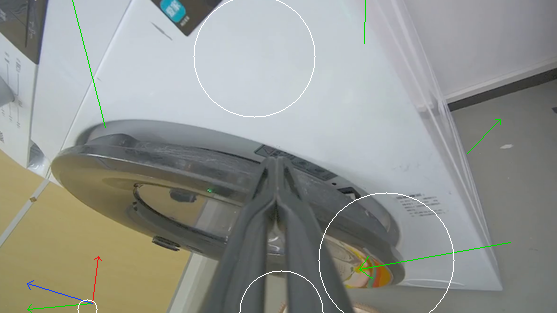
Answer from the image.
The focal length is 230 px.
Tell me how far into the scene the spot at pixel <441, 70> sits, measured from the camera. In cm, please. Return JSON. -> {"result_cm": 63.3}
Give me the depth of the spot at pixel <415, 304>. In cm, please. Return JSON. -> {"result_cm": 54.7}
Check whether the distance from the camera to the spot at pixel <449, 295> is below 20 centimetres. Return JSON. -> {"result": false}
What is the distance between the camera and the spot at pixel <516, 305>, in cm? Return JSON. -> {"result_cm": 43.8}
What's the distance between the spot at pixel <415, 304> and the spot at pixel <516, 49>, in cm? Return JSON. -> {"result_cm": 66.7}
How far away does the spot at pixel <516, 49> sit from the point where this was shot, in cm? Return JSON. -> {"result_cm": 55.2}
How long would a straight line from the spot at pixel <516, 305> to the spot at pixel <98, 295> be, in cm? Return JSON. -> {"result_cm": 138.0}
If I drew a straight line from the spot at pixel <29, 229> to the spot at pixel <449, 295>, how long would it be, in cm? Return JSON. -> {"result_cm": 137.0}
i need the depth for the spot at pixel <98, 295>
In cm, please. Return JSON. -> {"result_cm": 96.0}
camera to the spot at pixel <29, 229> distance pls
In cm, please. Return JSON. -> {"result_cm": 82.8}
